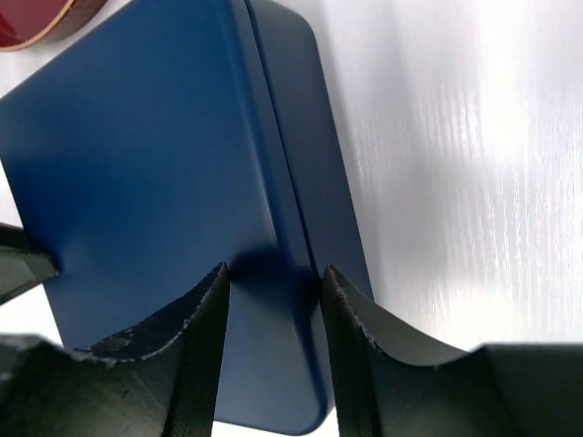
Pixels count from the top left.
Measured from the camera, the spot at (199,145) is 15 centimeters away.
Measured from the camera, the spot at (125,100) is 16 centimeters away.
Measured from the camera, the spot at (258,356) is 15 centimeters away.
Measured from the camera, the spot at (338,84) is 18 centimeters away.
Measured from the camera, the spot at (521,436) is 3 centimeters away.
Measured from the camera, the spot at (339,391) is 10 centimeters away.
